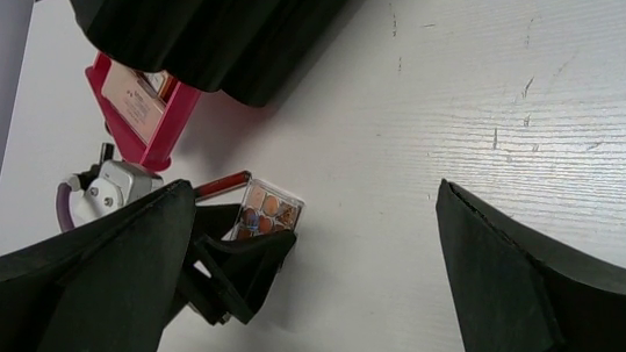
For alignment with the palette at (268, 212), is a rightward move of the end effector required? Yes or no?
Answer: no
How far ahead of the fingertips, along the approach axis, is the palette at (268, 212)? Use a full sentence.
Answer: Looking down the gripper's axis, the fingertips are behind the palette at (268, 212) by 14.2 cm.
